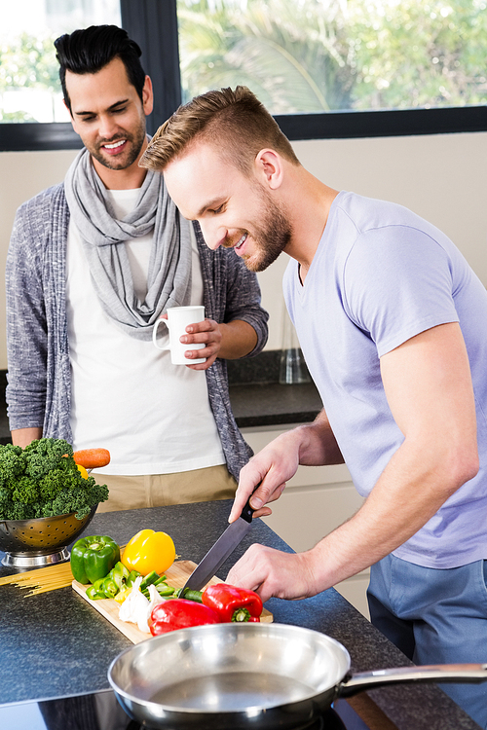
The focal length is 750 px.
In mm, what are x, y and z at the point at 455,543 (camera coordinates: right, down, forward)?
(313, 264, 1108)

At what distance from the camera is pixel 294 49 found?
2.76m

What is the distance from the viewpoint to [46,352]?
1.89 m

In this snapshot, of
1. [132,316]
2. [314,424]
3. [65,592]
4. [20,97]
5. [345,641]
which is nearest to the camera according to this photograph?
[345,641]

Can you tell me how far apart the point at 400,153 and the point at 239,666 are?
242 cm

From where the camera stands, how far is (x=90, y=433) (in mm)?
1782

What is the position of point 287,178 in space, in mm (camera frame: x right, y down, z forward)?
(67, -283, 1139)

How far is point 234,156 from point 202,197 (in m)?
0.08

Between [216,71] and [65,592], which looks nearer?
[65,592]

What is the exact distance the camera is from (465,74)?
2.91 m

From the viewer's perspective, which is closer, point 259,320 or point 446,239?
point 446,239

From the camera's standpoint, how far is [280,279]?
9.11 feet

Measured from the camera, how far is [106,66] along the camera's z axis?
175 cm

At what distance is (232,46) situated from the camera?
107 inches

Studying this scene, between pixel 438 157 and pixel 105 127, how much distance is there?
1.55 metres

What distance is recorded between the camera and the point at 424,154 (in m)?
2.84

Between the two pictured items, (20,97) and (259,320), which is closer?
(259,320)

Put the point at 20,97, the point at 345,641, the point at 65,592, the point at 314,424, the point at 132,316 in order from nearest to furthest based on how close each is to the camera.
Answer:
the point at 345,641
the point at 65,592
the point at 314,424
the point at 132,316
the point at 20,97

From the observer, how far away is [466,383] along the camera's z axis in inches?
35.8

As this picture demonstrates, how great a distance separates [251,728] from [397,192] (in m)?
2.47

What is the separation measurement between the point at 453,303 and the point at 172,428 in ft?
3.12

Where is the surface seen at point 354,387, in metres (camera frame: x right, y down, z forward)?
(0.17, 0.03, 1.13)

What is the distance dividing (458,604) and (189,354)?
0.76 metres
